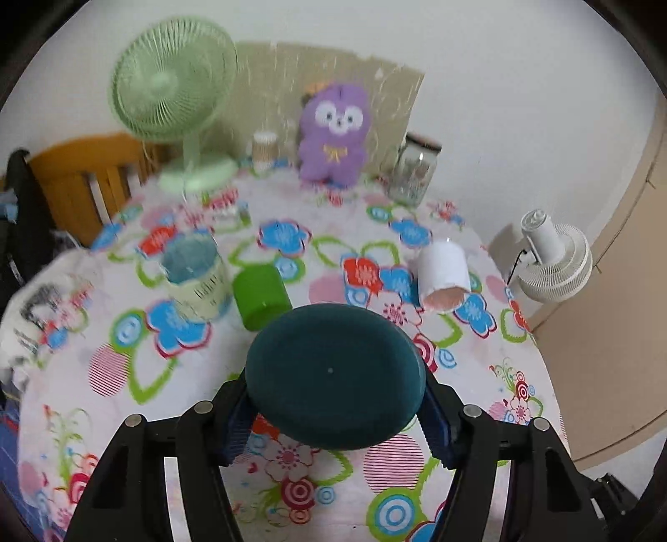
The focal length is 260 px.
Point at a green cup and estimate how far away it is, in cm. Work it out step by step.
Pixel: (260, 294)
Opposite edges: (236, 304), (285, 287)
Size in the image = √((285 − 236)² + (304 − 287)²) = 52 px
Real size ≈ 4.8 cm
Depth = focal length × real size / size in the image = 260 × 4.8 / 52 = 24.0 cm
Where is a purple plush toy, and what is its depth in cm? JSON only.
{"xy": [337, 117], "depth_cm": 40.7}
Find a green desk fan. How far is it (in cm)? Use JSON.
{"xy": [172, 102], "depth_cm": 23.6}
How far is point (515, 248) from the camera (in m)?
0.798
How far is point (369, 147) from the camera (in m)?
0.533
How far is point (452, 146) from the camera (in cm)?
52.7
